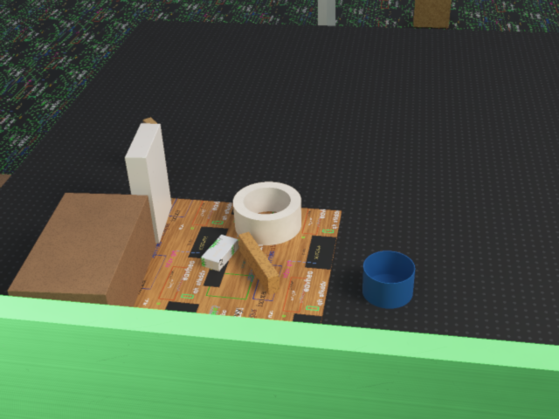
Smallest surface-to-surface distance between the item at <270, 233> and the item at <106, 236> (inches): 5.1
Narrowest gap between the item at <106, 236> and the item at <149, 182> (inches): 0.3
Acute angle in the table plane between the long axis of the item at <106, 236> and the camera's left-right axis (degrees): 85
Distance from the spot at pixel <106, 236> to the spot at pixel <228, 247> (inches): 7.6
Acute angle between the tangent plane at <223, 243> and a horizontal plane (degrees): 0
